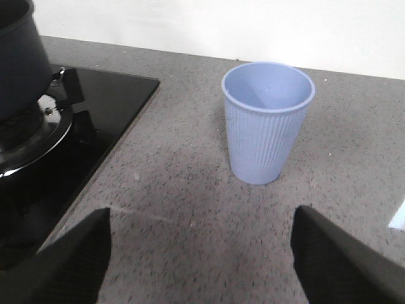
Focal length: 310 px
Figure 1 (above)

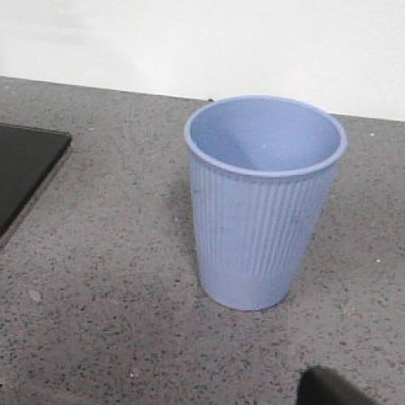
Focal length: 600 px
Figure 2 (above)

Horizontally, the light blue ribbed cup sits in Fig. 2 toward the right.
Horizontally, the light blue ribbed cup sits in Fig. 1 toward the right.
